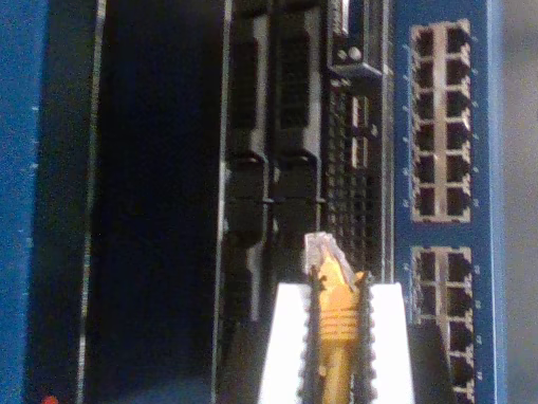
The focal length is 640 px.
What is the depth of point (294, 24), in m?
0.30
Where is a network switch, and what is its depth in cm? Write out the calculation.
Pixel: (455, 121)
Opposite edges: (441, 22), (441, 222)
Apparent span = 222 − 22 = 200 px
Actual span ≈ 8.8 cm
Depth = focal length × actual span / apparent span = 640 × 8.8 / 200 = 28.2 cm
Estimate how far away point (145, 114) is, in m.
0.41
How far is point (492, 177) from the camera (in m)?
0.27
